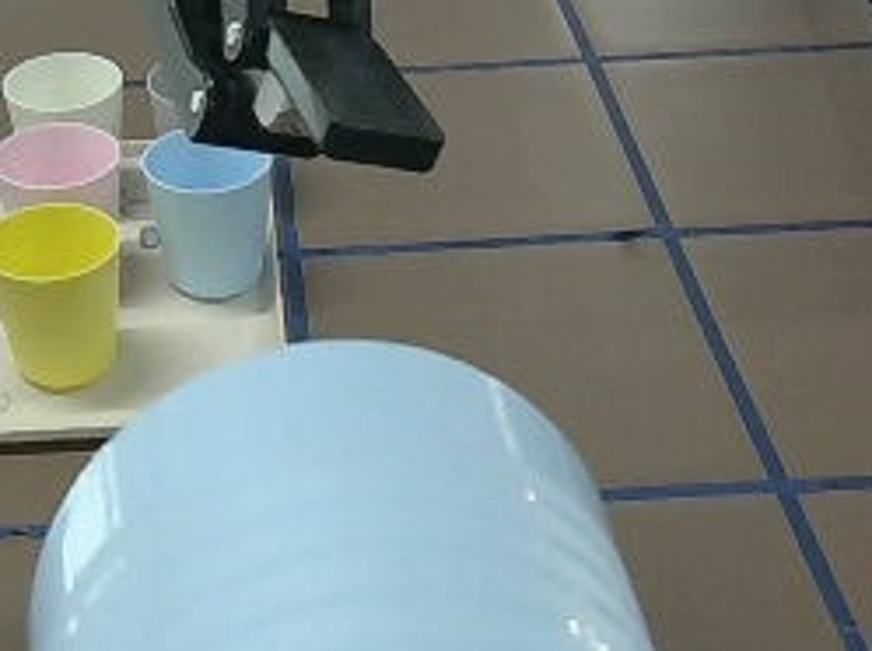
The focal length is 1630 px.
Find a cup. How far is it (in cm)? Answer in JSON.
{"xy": [54, 253], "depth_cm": 92.2}
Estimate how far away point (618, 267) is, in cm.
100.9
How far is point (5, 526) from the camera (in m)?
0.834
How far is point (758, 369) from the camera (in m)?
0.924
